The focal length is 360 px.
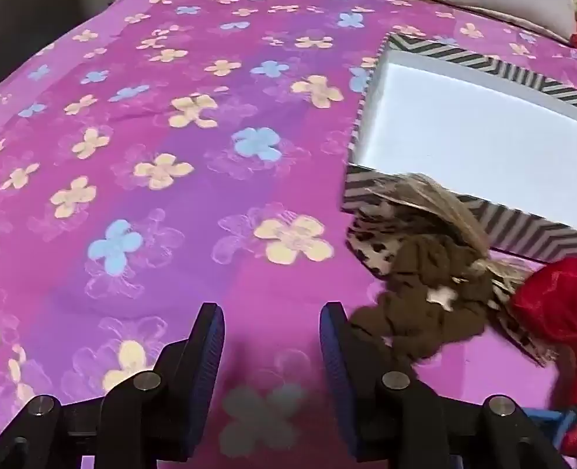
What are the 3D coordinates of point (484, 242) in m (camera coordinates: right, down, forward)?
(0.095, 0.005, 0.157)

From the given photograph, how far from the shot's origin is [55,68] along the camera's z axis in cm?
39.9

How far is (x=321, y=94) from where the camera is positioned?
303 millimetres

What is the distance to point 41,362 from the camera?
155 mm

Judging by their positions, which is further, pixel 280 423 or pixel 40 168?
pixel 40 168

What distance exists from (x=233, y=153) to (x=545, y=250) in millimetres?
222

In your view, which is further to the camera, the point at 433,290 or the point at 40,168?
the point at 40,168

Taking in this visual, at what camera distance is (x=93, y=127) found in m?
0.29

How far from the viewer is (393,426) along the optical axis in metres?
0.07

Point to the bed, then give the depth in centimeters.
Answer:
[133, 132], 27.8 centimeters

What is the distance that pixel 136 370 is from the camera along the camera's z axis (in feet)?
0.52

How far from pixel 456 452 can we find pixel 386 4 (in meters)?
0.65

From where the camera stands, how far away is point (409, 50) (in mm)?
324

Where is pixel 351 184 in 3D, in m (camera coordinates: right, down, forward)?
(0.035, -0.028, 0.197)

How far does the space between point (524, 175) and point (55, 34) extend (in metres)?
1.36

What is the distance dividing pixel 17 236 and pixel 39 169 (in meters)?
0.08

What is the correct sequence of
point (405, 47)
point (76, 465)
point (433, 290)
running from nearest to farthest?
point (76, 465), point (433, 290), point (405, 47)

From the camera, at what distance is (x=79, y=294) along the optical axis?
0.602 ft
